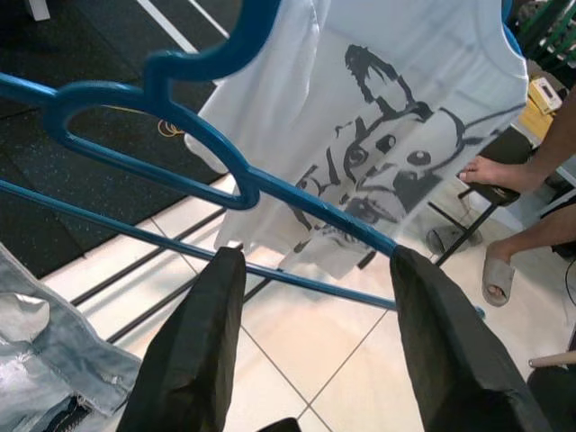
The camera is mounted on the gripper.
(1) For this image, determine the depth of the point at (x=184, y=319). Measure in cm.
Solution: approx. 7.1 centimetres
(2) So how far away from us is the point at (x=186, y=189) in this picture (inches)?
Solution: approx. 6.1 inches
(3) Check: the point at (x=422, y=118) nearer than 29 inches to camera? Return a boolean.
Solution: true
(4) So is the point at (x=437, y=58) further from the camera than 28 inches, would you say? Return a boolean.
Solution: false
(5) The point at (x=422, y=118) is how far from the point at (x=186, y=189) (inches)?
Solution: approx. 14.8 inches
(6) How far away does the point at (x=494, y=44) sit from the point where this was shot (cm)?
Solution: approx. 36.4 centimetres
